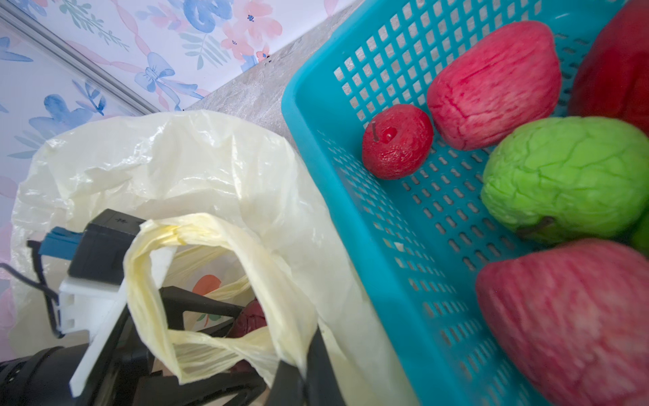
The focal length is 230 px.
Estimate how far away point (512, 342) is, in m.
0.111
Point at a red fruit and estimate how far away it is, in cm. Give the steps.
Pixel: (397, 137)
Edges: (365, 130), (427, 154)
Apparent span = sqrt((427 - 365)^2 + (154 - 130)^2) = 66 px
Physical span: about 5.5 cm
Distance = focal length * physical span / apparent span = 230 * 5.5 / 66 = 19.2 cm
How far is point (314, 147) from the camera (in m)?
0.149
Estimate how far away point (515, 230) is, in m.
0.139
